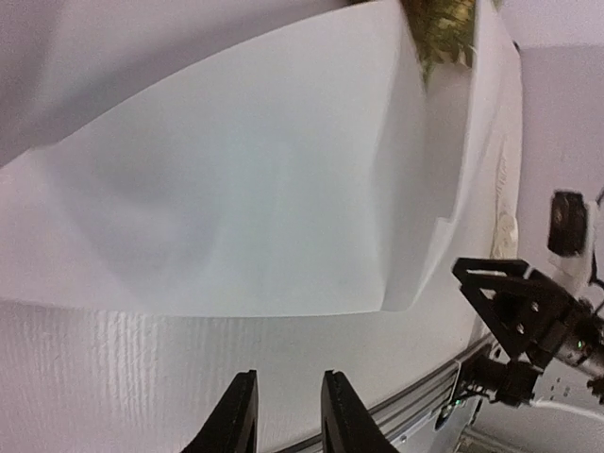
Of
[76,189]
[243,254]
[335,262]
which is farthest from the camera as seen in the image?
[335,262]

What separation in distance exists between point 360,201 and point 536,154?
66.8cm

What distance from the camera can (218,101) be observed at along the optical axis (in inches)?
6.52

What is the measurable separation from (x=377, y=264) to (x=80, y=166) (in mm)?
239

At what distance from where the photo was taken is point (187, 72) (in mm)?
151

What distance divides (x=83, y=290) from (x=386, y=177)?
0.239 metres

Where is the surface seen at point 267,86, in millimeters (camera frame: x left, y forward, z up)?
(16, 183, 82)

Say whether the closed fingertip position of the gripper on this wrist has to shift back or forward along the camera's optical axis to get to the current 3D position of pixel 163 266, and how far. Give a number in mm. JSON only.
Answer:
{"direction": "forward", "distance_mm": 65}

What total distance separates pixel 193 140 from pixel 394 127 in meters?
0.183

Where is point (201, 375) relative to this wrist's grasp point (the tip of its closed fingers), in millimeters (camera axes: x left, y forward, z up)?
(58, 86, -45)

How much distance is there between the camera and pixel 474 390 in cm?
50.2

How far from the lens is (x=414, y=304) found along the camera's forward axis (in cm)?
33.8

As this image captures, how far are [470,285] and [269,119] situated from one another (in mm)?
195

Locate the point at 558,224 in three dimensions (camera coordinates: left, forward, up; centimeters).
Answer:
(-22.9, 21.4, -0.3)

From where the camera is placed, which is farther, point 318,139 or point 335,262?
point 335,262

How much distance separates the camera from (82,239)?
130 millimetres

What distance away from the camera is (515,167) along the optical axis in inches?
23.34

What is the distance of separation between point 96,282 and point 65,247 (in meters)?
0.024

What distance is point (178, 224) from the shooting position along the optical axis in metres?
0.162

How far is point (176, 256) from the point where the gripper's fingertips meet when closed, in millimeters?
99

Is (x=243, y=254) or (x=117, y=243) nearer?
(x=117, y=243)

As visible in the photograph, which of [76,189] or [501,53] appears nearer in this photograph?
[76,189]

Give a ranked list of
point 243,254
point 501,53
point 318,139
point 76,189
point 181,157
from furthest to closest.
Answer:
point 501,53, point 318,139, point 243,254, point 181,157, point 76,189

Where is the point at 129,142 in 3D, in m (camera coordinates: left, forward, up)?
(0.080, 0.139, 0.038)

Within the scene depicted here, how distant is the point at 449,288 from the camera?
1.322 ft

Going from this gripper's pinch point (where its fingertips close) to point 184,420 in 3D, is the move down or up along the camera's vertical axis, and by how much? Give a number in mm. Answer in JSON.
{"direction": "down", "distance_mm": 79}

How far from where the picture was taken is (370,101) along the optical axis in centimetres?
24.3
